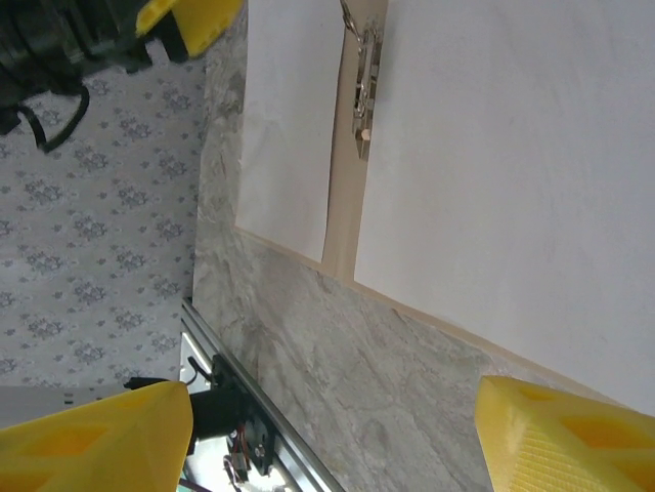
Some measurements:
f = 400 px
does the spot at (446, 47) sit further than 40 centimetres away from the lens no
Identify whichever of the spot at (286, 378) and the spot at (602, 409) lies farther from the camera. the spot at (286, 378)
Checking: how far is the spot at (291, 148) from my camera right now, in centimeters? 41.9 centimetres
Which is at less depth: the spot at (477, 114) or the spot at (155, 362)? the spot at (477, 114)
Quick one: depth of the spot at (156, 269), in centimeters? 74.9 centimetres
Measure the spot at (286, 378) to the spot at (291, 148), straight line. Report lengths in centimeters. 25.1 centimetres
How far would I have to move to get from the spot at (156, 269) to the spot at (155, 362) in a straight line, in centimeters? 19.5 centimetres
